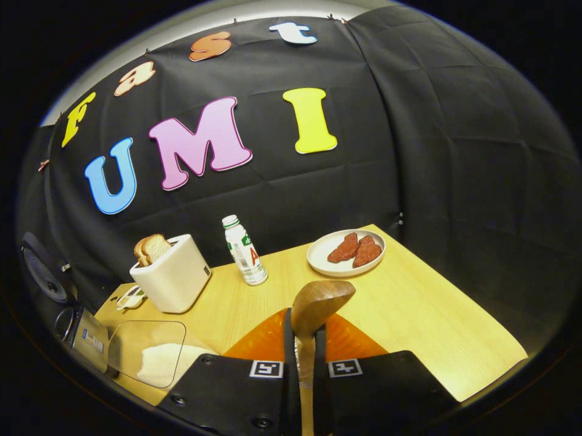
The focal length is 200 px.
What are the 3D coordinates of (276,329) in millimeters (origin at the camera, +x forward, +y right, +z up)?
(99, -10, -76)

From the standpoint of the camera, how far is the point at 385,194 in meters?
0.798

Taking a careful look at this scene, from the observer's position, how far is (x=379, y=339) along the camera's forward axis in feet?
0.713

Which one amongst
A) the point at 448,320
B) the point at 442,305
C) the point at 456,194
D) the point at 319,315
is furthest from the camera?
the point at 456,194

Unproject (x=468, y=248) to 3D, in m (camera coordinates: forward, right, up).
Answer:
(0.527, 0.712, -0.135)

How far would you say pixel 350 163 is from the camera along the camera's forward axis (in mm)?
736

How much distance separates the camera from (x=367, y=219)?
2.672 ft

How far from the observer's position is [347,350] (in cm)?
7.2

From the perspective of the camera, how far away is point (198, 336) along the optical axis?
312 mm

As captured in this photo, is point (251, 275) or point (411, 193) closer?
point (251, 275)

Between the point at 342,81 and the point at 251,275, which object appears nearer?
the point at 251,275

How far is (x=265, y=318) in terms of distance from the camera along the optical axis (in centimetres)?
34.8

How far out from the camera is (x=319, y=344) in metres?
0.080

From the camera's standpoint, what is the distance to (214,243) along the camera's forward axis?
0.729 meters

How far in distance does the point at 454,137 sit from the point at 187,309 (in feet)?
3.522

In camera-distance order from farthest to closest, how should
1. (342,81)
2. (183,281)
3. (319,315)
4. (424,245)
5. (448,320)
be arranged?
(424,245) → (342,81) → (183,281) → (448,320) → (319,315)

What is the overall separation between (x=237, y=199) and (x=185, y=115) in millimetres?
449

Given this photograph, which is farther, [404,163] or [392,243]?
[404,163]

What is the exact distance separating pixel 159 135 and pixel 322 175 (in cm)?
69.4

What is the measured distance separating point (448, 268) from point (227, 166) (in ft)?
3.446

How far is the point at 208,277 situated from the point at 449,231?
935mm

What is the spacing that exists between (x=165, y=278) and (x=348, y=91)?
995mm

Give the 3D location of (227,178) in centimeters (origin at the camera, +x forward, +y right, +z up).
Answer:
(67.7, -23.3, 16.3)
